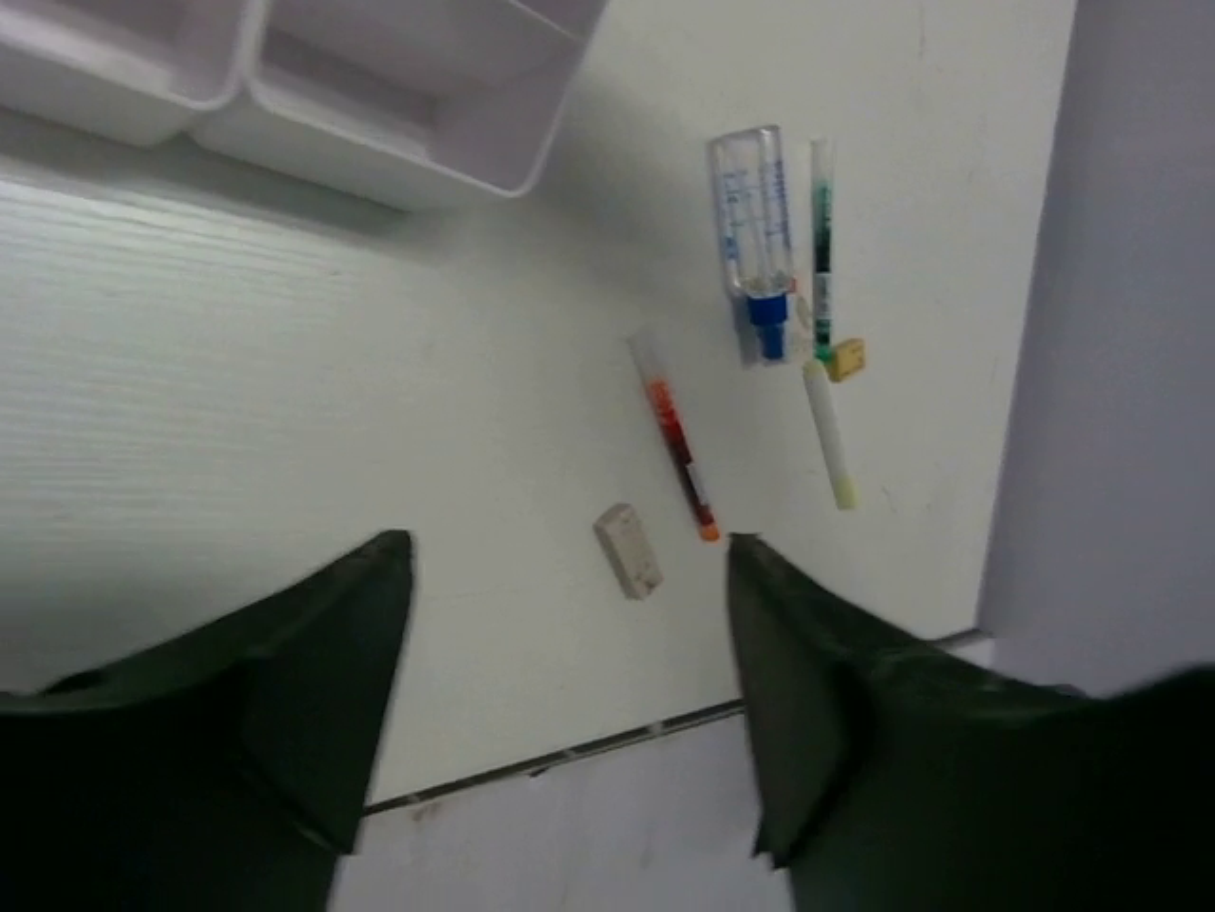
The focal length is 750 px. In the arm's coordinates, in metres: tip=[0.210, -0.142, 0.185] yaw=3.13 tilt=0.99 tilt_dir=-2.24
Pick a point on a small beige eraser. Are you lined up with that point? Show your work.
Small beige eraser: pixel (621, 536)
Going straight down, the gripper lands at: (261, 450)
Error right in the picture ≈ 0.175 m
Error up in the picture ≈ -0.062 m
Picture right, in the arm's axes = (cos(yaw), sin(yaw)) = (cos(3.13), sin(3.13)) = (-1.000, 0.012)
Picture up, in the arm's axes = (-sin(yaw), cos(yaw)) = (-0.012, -1.000)
Move = error right × picture right + error up × picture up = 0.175 × (-1.000, 0.012) + (-0.062) × (-0.012, -1.000) = (-0.174, 0.064) m
New position = tip + move = (0.210, -0.142) + (-0.174, 0.064) = (0.036, -0.078) m
Length of the move = √((-0.174)² + 0.064²) = 0.185 m
Lined up (within 0.02 m)? 0.185 ≥ 0.02, so no
